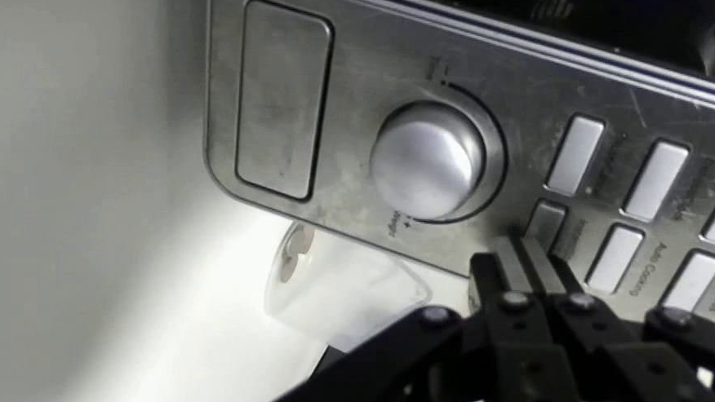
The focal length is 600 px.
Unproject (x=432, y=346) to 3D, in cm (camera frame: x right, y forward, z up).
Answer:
(1.4, 11.3, -2.8)

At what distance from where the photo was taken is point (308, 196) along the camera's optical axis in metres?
0.187

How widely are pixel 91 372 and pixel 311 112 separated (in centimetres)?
11.8

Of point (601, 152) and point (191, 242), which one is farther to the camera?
point (191, 242)

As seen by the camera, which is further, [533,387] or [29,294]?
[29,294]

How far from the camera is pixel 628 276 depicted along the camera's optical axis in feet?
0.520

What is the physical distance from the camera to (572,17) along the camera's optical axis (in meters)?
0.138

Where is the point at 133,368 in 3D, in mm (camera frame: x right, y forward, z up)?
(-84, 236, -64)

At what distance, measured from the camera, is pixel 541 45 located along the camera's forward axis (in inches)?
5.62

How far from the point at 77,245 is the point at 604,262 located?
149mm

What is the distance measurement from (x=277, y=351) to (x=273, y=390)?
41 mm

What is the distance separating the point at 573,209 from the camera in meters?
0.156

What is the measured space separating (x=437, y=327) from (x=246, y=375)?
0.905ft

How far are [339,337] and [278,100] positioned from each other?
0.203 meters

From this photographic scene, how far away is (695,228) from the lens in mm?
146

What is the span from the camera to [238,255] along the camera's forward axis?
29.4cm

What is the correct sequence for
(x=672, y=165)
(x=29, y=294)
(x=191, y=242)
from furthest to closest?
(x=191, y=242) > (x=29, y=294) > (x=672, y=165)

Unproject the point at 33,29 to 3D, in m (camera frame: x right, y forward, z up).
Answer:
(-0.071, 0.142, 0.038)

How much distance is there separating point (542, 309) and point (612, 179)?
1.87 inches

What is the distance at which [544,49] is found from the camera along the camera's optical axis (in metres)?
0.143

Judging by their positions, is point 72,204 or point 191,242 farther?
point 191,242

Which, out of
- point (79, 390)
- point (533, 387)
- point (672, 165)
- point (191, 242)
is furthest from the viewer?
point (191, 242)

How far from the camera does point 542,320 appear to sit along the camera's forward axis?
0.117 m
